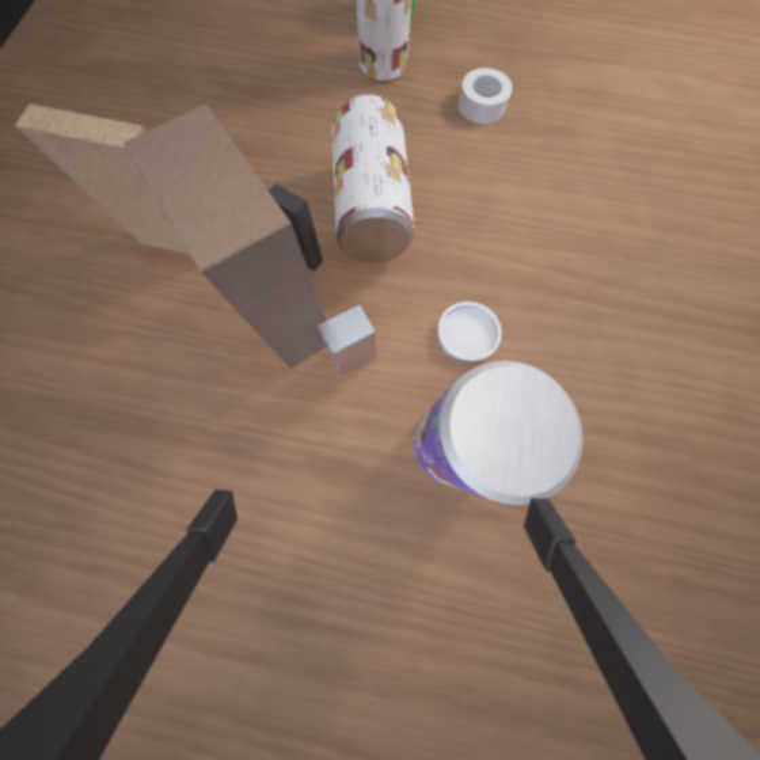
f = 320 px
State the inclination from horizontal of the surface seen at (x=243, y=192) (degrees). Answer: 0
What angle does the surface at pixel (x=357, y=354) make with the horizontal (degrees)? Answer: 90
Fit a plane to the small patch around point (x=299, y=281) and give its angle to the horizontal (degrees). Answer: 90
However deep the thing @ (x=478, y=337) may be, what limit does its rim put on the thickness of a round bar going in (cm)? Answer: 4.9
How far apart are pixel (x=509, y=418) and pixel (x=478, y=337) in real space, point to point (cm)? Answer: 15.1
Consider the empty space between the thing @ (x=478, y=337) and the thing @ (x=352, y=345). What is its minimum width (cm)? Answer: 5.7
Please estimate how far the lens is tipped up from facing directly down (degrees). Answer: 14
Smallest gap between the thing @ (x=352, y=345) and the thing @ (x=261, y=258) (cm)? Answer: 0.5
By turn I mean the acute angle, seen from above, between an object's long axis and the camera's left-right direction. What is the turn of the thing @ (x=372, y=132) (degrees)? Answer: 86
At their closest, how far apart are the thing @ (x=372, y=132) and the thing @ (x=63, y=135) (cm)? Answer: 11.1
